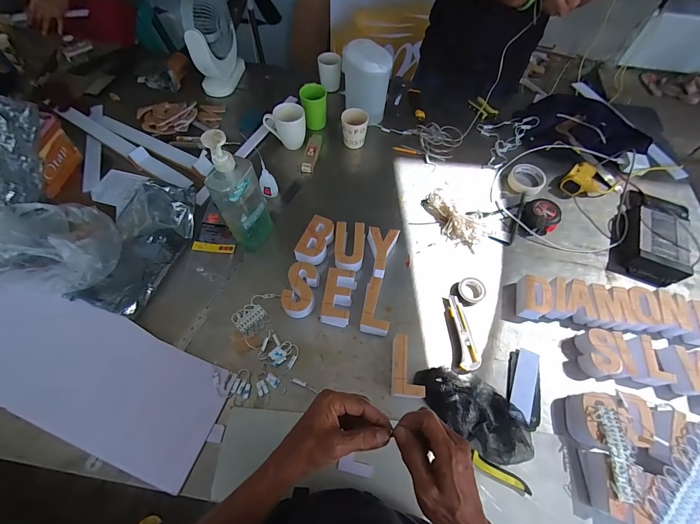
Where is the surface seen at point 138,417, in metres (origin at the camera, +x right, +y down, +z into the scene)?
(-0.503, 0.369, 0.744)

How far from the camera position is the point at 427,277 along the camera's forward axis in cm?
71.5

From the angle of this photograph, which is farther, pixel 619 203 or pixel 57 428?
pixel 619 203

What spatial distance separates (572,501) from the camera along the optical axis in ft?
1.716

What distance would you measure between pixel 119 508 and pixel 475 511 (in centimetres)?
137.7

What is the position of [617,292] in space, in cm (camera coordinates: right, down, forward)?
(56.6, 6.5, 66.2)

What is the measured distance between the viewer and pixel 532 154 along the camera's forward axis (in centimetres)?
87.7

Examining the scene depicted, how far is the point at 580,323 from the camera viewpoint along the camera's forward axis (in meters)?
0.662

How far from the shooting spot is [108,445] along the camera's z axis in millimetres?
717

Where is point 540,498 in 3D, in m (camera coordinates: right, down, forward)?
(0.319, 0.398, 0.527)

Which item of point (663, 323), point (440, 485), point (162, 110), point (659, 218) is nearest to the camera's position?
point (440, 485)

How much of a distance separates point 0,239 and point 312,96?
0.753 m

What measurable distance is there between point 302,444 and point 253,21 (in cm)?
184.8

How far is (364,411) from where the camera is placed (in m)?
0.372

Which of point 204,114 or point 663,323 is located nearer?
point 663,323

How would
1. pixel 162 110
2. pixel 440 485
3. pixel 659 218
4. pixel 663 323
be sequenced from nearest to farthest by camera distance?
1. pixel 440 485
2. pixel 663 323
3. pixel 659 218
4. pixel 162 110

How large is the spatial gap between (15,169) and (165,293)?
384 millimetres

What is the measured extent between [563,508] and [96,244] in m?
1.031

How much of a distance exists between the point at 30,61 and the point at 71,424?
114.4cm

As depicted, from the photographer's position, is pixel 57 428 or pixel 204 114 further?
pixel 204 114

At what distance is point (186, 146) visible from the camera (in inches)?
36.39

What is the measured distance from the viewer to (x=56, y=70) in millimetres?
978

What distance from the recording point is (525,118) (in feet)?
3.048
